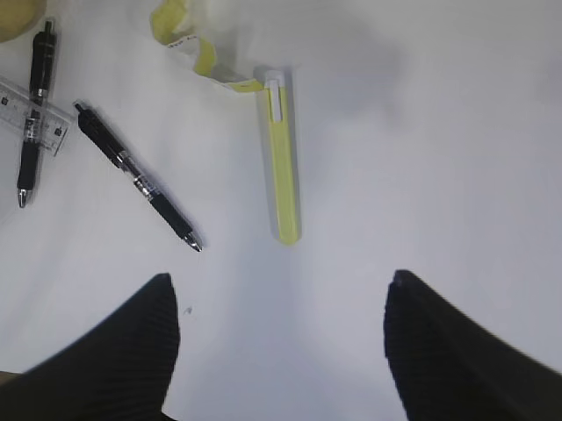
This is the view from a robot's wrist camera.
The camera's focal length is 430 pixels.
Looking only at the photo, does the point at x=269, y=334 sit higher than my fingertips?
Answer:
No.
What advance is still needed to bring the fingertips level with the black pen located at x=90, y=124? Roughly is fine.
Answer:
228 millimeters.
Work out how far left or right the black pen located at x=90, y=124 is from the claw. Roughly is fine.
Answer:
Left by 139 millimeters.
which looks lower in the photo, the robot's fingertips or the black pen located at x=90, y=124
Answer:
The robot's fingertips.
